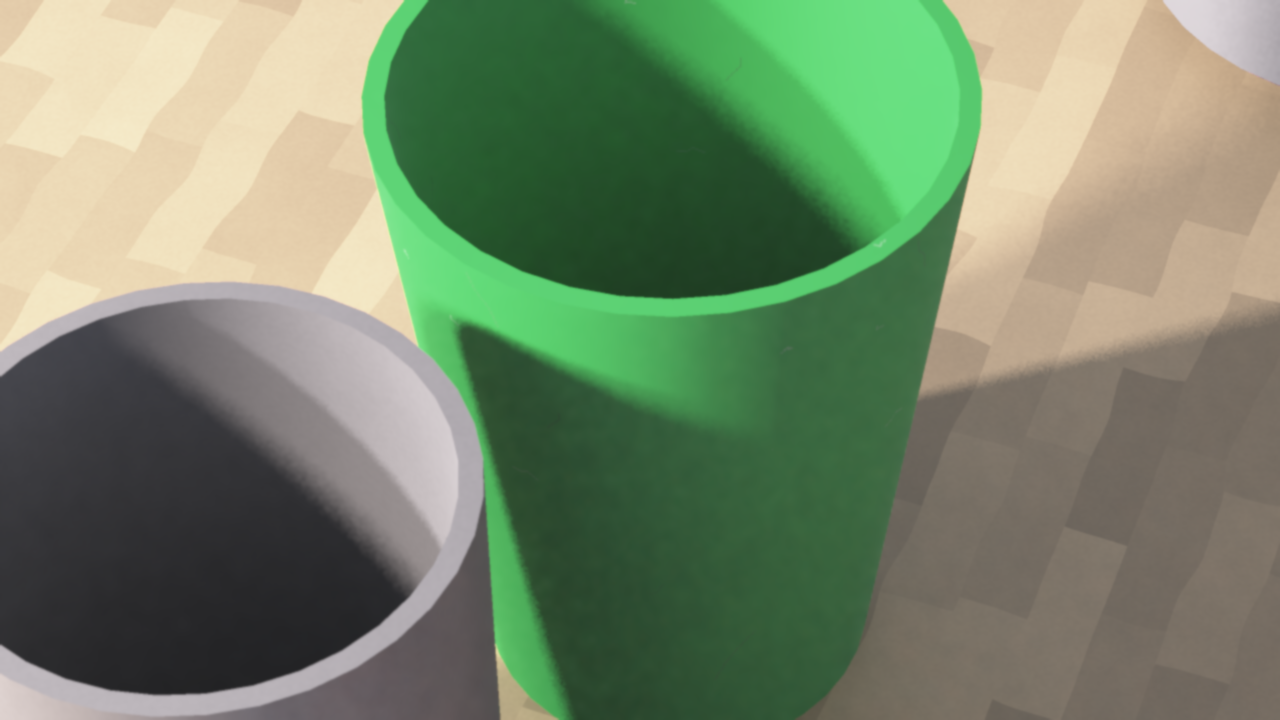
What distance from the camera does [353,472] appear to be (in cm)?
49.1

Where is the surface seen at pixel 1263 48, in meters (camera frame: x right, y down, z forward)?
(0.105, -0.052, 0.636)

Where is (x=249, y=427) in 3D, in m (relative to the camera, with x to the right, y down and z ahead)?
(-0.051, 0.009, 0.490)

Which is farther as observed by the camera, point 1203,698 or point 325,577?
point 1203,698

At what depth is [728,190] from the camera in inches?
21.69

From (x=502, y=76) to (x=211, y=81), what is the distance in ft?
0.45

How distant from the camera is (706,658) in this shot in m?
0.53

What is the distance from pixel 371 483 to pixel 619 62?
0.08 meters

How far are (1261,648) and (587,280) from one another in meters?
0.11

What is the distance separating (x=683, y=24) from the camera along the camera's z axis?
534mm

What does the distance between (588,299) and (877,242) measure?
0.123ft

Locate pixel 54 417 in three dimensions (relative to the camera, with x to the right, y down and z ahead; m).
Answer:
(-0.074, 0.007, 0.477)

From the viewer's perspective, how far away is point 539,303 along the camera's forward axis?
471mm

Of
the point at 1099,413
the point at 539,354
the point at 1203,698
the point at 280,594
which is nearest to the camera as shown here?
the point at 539,354

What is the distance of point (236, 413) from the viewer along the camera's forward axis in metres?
0.49

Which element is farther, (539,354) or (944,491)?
(944,491)

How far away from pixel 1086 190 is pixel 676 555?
0.490 feet

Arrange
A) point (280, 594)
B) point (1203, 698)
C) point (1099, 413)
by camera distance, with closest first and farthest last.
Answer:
point (280, 594) → point (1203, 698) → point (1099, 413)

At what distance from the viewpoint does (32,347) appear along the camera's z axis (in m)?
0.47

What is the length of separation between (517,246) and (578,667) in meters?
0.06

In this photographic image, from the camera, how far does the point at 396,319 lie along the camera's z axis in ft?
2.01

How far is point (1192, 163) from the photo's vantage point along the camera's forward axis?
63.5cm

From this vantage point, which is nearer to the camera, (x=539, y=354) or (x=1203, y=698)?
(x=539, y=354)
